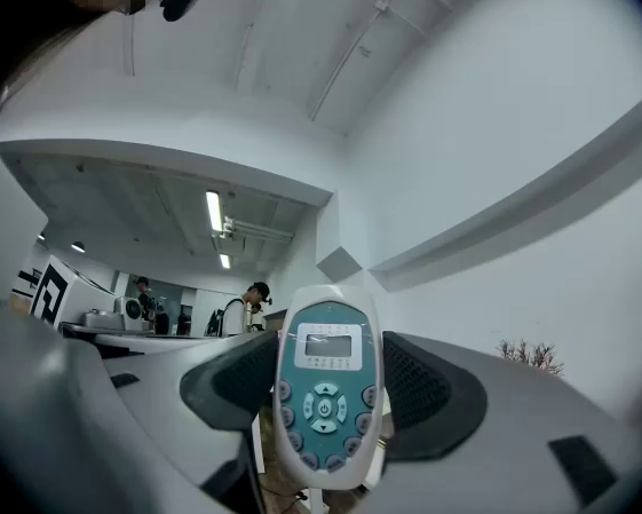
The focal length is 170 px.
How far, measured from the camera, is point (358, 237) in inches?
46.12

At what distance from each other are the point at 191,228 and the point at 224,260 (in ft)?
4.531

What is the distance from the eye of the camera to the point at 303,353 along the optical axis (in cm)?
8.4

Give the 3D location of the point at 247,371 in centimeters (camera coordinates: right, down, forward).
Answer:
(-3.3, 5.1, 6.6)

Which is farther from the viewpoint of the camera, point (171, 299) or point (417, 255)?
point (171, 299)

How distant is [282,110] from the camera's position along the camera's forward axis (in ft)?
4.977

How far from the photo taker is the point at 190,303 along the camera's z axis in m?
5.275

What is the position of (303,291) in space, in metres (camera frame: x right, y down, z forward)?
(-0.010, 0.021, 0.104)

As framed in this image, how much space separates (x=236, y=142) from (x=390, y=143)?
117.7 cm

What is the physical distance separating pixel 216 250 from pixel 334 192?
13.123 ft

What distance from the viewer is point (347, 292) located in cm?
10.2

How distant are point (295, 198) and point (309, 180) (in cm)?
21.8

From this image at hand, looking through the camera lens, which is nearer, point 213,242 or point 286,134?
point 286,134

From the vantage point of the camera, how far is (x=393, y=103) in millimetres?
1063

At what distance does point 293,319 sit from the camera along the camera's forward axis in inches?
3.81

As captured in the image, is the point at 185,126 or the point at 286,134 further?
the point at 286,134

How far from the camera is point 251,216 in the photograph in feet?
11.573
